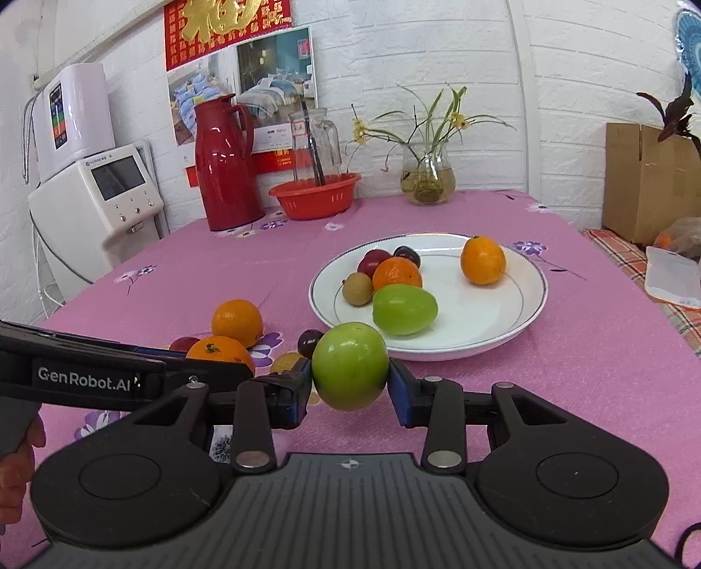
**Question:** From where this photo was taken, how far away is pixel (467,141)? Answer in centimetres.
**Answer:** Looks like 61.8 centimetres.

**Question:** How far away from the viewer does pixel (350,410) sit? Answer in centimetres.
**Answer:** Roughly 13.2 centimetres from the viewpoint.

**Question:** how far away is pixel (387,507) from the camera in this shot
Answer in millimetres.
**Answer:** That's 45 millimetres.

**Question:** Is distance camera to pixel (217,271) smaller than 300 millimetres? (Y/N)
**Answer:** N.

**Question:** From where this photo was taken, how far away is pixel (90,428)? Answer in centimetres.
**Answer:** 18.5 centimetres or so.

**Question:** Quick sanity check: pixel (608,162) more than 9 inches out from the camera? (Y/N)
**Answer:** Y.

